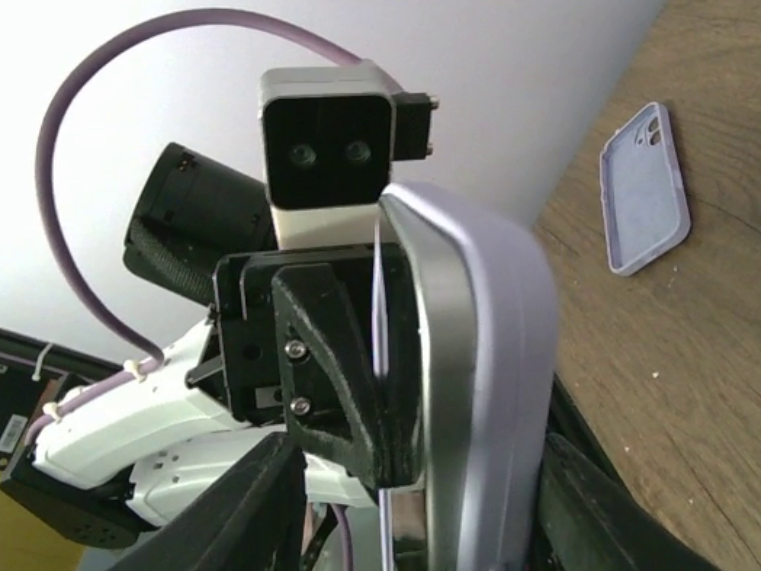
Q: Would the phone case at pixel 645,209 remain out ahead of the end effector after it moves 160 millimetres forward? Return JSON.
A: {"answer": true}
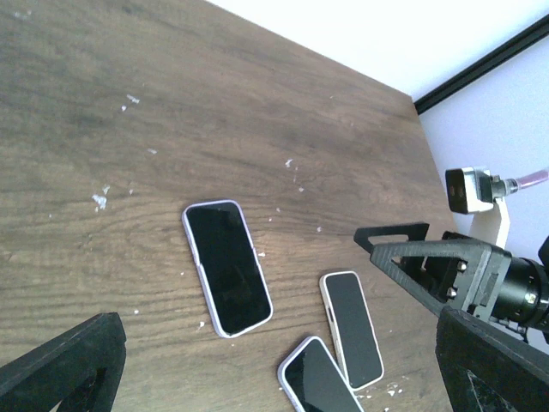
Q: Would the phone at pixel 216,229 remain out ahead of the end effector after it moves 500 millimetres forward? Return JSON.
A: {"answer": false}
